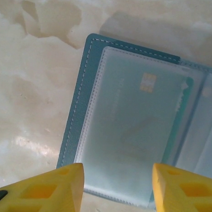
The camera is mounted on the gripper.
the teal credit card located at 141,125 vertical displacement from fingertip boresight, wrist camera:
Up: 1.2 centimeters.
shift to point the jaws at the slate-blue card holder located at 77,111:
Left: 2.6 centimeters; up: 1.8 centimeters.
